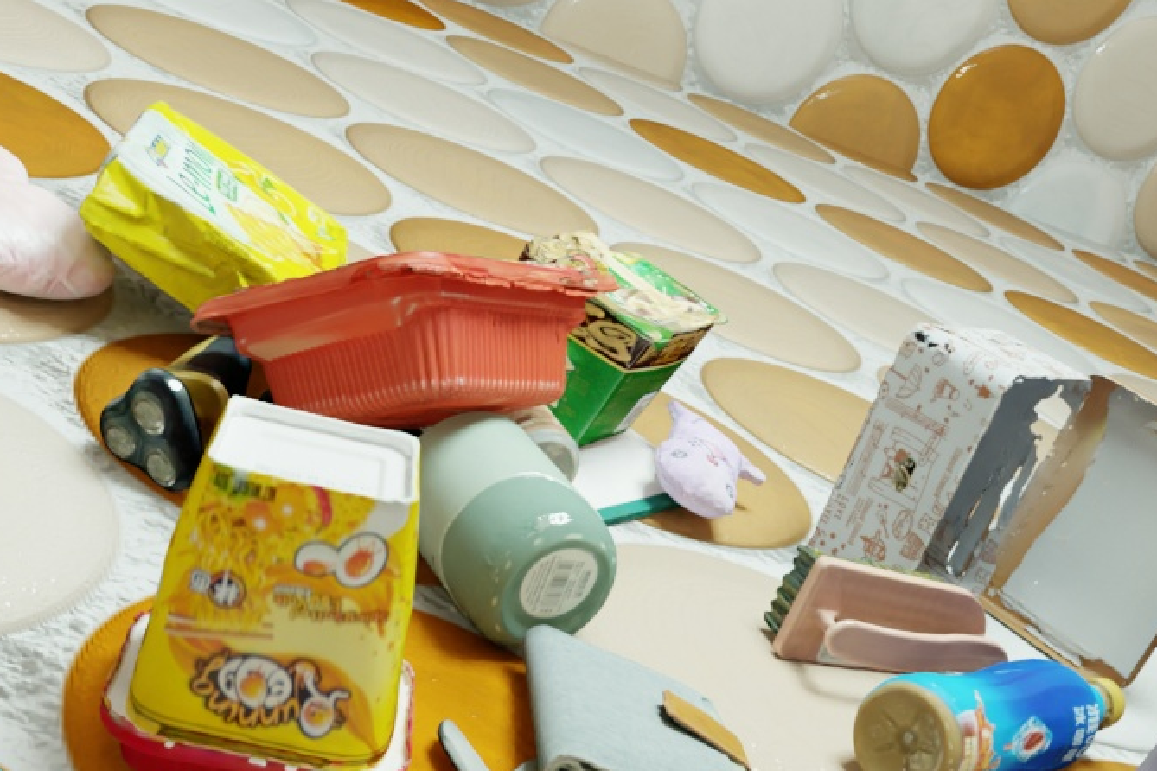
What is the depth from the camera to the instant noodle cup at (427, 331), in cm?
82.7
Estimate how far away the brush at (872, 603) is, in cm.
91.4
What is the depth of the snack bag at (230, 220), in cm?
98.0
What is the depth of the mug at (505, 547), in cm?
80.2
